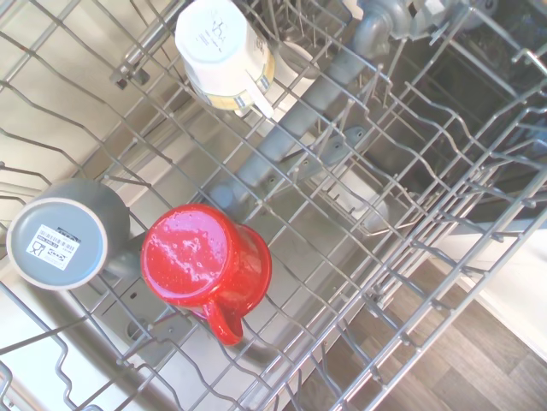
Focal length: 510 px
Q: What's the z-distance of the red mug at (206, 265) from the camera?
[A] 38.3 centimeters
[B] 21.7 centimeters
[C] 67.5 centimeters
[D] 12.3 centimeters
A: [A]
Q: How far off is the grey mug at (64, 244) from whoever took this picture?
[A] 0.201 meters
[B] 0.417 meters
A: [B]
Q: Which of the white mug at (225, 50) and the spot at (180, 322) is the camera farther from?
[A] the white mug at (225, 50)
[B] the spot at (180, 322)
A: [B]
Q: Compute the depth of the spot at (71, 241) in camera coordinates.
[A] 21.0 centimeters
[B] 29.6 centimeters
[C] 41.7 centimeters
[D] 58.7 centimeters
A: [C]
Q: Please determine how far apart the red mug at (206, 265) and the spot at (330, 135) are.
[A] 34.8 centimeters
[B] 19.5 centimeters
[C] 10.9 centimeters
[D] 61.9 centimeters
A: [B]
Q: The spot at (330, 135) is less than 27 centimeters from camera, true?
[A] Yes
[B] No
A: [B]
